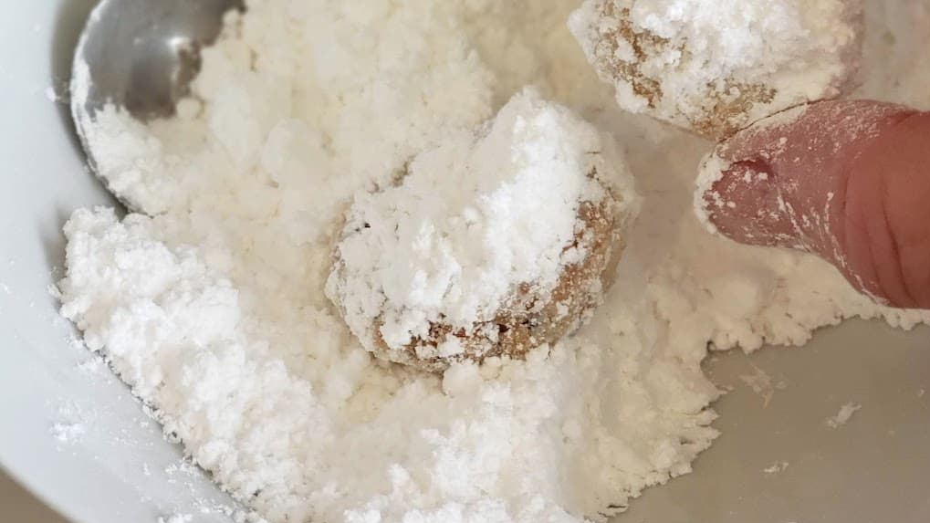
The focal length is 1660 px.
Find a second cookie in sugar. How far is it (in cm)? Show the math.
Location: (722, 10)
Endpoints: (570, 16), (858, 5)
Size in the image = √((858 − 570)² + (16 − 5)²) = 288 px
True size ≈ 3.2 cm
Distance from the camera = focal length × true size ÷ size in the image = 1660 × 3.2 ÷ 288 = 18.4 cm
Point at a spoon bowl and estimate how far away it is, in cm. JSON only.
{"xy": [161, 24], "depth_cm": 21.6}
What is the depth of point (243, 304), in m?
0.20
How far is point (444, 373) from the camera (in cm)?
19.4
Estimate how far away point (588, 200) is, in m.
0.19
